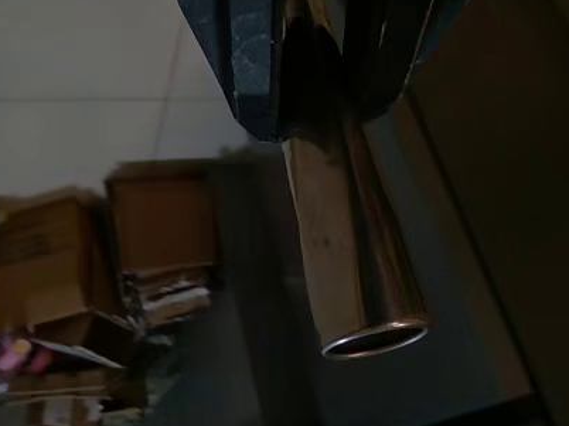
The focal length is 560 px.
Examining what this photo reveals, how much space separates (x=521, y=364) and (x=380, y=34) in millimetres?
634

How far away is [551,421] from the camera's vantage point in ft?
1.99

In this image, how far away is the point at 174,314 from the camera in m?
1.37

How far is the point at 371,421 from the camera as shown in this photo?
872 mm

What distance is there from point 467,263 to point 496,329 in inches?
3.16

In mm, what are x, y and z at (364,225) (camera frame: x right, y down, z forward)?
(12, 2, 82)

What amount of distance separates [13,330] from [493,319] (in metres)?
1.09

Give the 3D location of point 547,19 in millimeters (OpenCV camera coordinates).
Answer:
(465, -345, 997)

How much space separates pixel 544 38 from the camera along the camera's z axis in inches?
37.85

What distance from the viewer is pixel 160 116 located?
1.22 meters

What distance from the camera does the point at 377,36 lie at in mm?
82

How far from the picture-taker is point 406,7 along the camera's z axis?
76mm

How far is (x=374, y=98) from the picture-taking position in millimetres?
95

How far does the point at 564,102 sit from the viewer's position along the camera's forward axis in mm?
894

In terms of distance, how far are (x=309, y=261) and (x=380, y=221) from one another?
1.2 centimetres

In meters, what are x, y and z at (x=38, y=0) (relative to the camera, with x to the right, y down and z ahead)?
(-0.392, -0.340, 0.865)

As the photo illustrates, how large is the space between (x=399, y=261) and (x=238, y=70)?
3.6 cm
